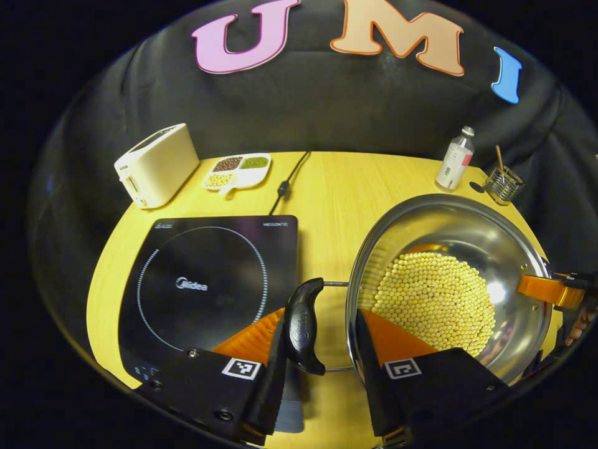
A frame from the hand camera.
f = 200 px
Which is nearer to us in this shot, the steel pot at (455, 218) or the table at (336, 187)? -> Checking the steel pot at (455, 218) against the table at (336, 187), the one with less depth is the steel pot.
Distance, the black induction cooktop at (205, 280) to the table at (336, 187), in m? -> The distance from the black induction cooktop at (205, 280) to the table at (336, 187) is 0.308 m.
Can you measure the steel pot at (455, 218) to the surface at (372, 223), in m? -> Straight-line distance, the steel pot at (455, 218) to the surface at (372, 223): 0.155 m.
The surface at (260, 187) and the black induction cooktop at (205, 280): which is further from the camera? -> Depth comparison of the surface at (260, 187) and the black induction cooktop at (205, 280): the farther is the surface at (260, 187).
Along the viewing direction, how far away is the surface at (427, 226), in m? -> The camera sees the surface at (427, 226) at a depth of 0.185 m.
From this vantage point, how far off is the surface at (331, 222), in m? -> The camera's distance to the surface at (331, 222) comes out to 0.327 m.
Depth of the surface at (372, 223) from the viewer, in m? -> The estimated depth of the surface at (372, 223) from the camera is 0.320 m.
